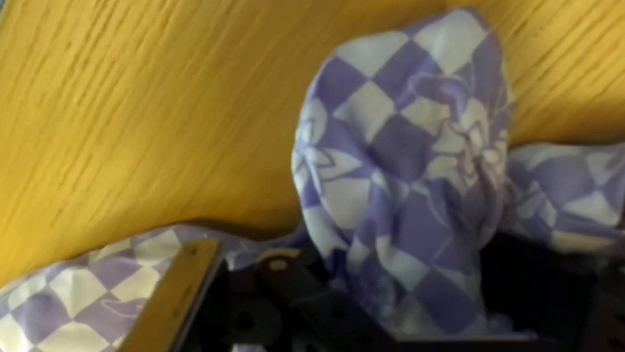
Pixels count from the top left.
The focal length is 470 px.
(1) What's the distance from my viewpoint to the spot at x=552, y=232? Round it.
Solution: 5 inches
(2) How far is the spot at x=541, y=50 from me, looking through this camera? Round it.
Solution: 5 inches
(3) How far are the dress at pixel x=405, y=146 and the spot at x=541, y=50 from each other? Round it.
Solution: 2 inches
